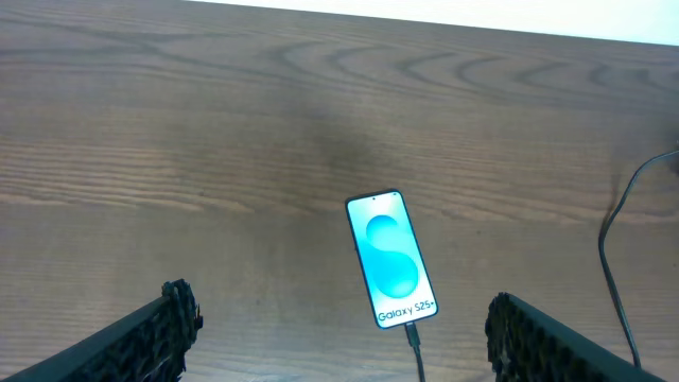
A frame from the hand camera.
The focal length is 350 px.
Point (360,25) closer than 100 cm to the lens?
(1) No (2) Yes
2
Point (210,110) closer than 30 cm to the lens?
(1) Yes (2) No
2
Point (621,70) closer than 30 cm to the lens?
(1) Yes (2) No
2
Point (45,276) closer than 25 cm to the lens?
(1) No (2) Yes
1
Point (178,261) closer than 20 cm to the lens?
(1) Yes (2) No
2
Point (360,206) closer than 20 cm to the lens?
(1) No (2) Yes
1
